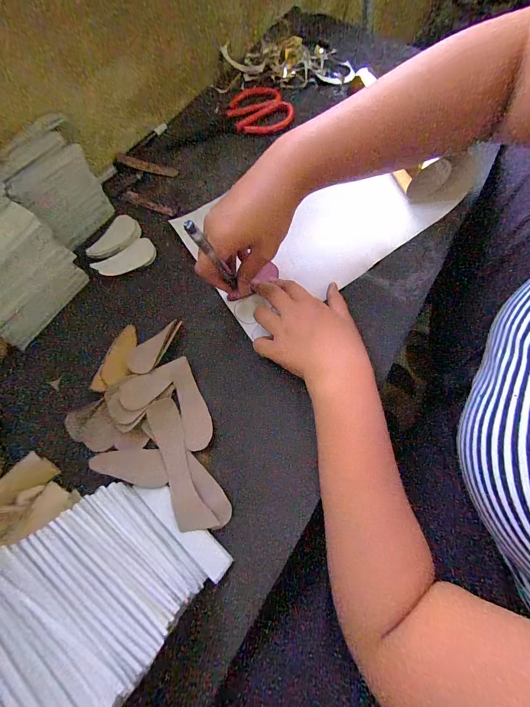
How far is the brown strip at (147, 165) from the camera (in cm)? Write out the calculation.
Endpoints: (115, 158), (177, 175)
Real size ~ 9.1 cm
Size in the image = sqrt((177 - 115)**2 + (175 - 158)**2) = 64 px
Focal length ~ 300 px
Distance = focal length * real size / size in the image = 300 * 9.1 / 64 = 42.7 cm
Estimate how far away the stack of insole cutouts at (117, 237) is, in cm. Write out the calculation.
Endpoints: (87, 256), (136, 220)
Real size ~ 7.5 cm
Size in the image = sqrt((136 - 87)**2 + (256 - 220)**2) = 61 px
Distance = focal length * real size / size in the image = 300 * 7.5 / 61 = 36.9 cm
